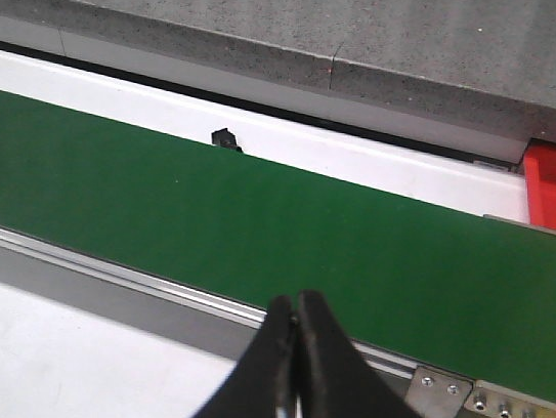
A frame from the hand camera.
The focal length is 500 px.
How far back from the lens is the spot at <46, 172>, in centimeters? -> 41.0 cm, roughly.
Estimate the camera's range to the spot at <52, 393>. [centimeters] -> That's 35.0 cm.
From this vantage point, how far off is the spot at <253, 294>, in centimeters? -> Close to 33.2 cm.
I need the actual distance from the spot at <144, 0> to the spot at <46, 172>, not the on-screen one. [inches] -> That's roughly 11.7 in.
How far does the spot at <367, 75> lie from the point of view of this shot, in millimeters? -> That's 530 mm.
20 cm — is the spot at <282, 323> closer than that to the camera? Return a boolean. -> True
